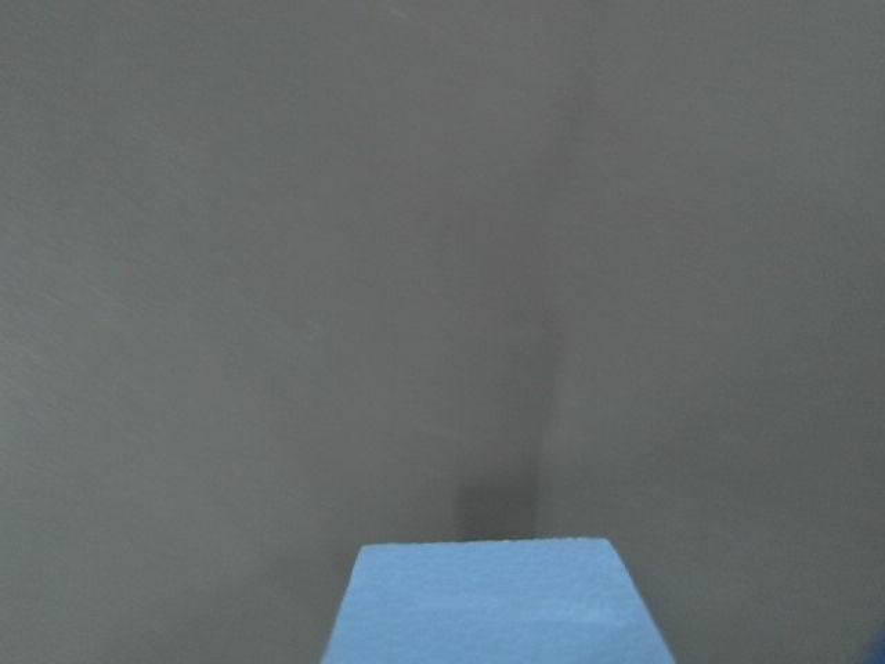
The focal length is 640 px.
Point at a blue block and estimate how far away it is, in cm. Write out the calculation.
Position in the image: (520, 614)
Opposite edges: (343, 601), (640, 601)
Size in pixels = 640 - 343 = 297 px
True size ≈ 5.5 cm
Depth = focal length · true size / size in pixels = 640 · 5.5 / 297 = 11.9 cm
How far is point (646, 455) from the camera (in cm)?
17.5
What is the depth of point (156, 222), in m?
0.166
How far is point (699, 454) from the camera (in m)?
0.175
